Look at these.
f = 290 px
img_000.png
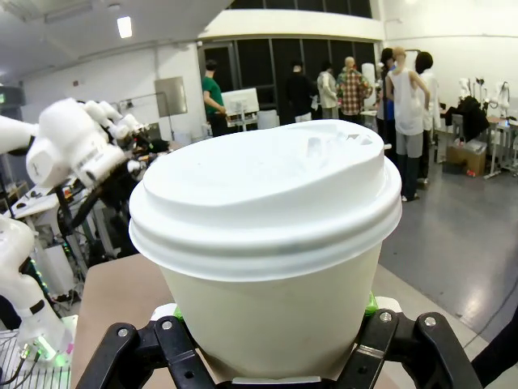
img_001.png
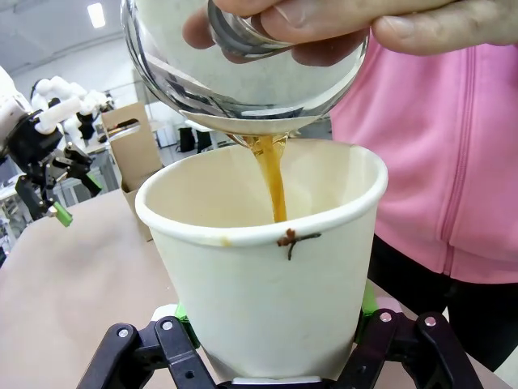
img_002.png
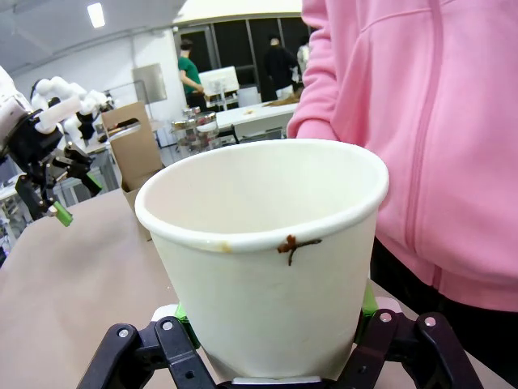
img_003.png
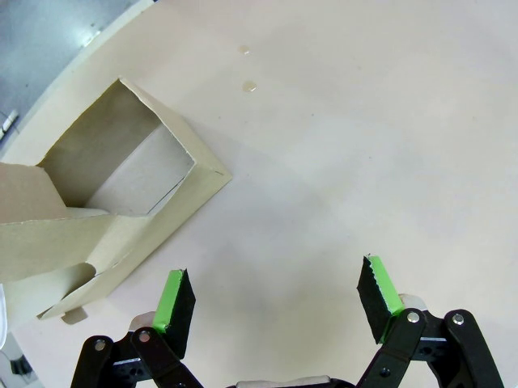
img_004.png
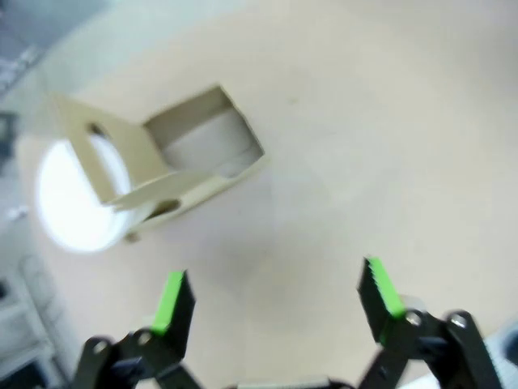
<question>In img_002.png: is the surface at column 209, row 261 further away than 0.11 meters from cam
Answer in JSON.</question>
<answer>{"result": false}</answer>
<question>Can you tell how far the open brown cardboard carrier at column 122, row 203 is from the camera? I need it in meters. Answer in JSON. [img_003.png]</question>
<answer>{"result_m": 0.26}</answer>
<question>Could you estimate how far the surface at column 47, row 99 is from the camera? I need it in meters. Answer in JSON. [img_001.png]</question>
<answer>{"result_m": 1.57}</answer>
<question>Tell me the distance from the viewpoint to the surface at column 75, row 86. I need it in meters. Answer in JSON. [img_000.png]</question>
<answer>{"result_m": 4.86}</answer>
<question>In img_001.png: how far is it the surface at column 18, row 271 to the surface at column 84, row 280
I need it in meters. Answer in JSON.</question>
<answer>{"result_m": 0.23}</answer>
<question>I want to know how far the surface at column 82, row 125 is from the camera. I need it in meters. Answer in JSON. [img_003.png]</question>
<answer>{"result_m": 0.18}</answer>
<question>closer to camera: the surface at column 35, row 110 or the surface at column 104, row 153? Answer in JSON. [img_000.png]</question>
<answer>{"result": "surface at column 104, row 153"}</answer>
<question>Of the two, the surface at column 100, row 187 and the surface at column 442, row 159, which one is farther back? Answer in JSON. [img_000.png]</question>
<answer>{"result": "surface at column 442, row 159"}</answer>
